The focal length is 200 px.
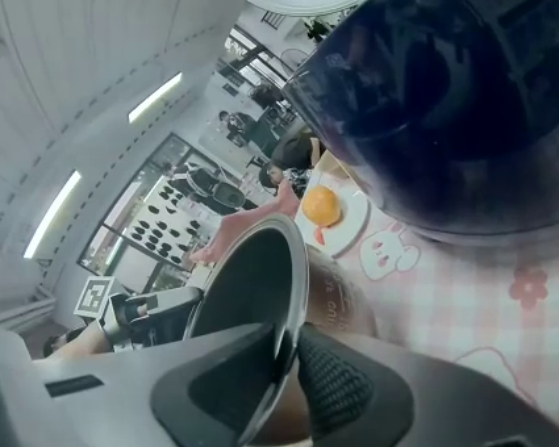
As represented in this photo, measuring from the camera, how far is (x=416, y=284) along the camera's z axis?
0.183 metres

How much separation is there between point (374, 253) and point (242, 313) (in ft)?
0.618

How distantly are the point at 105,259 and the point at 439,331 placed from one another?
472.4cm

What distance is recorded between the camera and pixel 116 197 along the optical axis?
136.60 inches

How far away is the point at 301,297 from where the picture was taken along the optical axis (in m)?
0.106

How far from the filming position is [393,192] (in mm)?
122

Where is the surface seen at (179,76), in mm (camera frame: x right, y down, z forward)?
(-1632, -2362, 2632)

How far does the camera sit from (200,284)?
151.10 inches

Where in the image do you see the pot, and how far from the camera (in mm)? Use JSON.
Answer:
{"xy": [245, 289], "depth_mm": 212}

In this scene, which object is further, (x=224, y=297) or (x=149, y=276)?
(x=149, y=276)

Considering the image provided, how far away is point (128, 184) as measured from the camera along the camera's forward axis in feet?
11.891

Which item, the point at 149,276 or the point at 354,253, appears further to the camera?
the point at 149,276

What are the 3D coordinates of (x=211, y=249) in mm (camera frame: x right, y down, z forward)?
(-389, 144, 1098)

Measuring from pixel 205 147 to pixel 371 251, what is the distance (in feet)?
15.288

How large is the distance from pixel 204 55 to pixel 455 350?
4830mm

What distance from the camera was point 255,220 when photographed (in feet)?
3.656

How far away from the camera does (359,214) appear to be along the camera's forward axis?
30.4cm

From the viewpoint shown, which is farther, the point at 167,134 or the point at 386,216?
the point at 167,134
